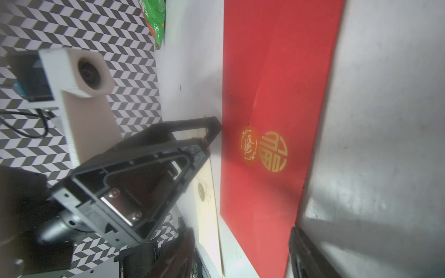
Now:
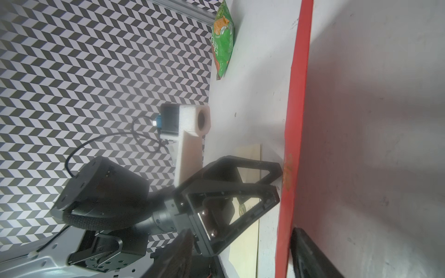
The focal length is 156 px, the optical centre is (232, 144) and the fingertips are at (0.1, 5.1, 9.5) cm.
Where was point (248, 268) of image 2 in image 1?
[213, 244]
